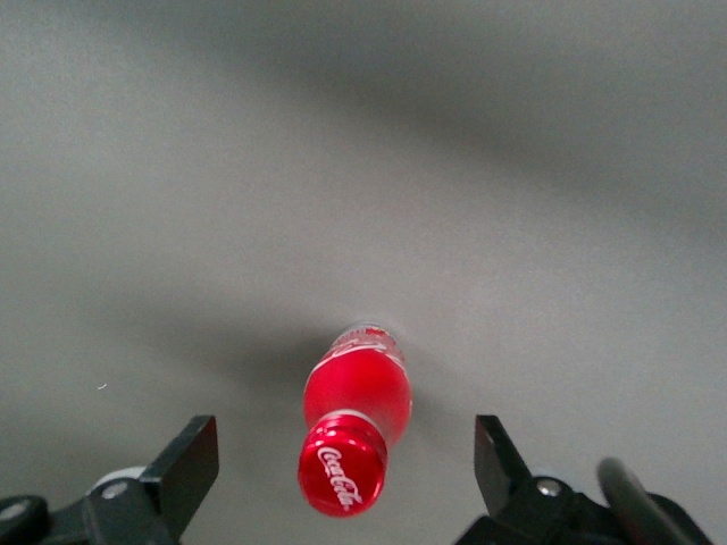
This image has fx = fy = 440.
* **delta to the bottle (gripper frame):** right by 0.6 cm; up by 0.9 cm; forward by 0.3 cm
